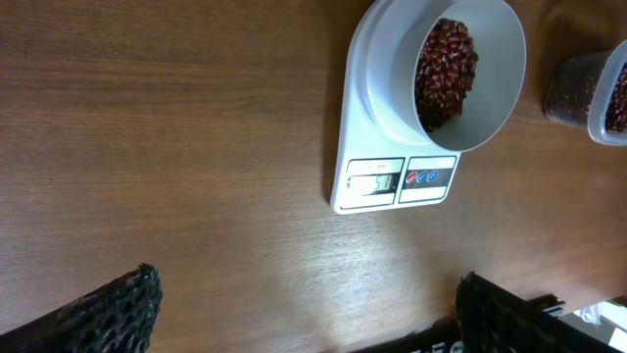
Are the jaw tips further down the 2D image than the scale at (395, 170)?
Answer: Yes
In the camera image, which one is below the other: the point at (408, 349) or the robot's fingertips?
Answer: The point at (408, 349)
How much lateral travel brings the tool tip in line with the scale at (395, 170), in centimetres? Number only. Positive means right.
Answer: +8
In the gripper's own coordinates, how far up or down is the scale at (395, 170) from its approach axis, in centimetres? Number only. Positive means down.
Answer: +7
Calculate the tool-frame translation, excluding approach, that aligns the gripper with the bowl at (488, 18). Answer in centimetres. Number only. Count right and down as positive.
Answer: [+14, -8]
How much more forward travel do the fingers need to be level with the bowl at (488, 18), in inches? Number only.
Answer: 9
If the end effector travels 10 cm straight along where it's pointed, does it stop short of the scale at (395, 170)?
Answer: Yes
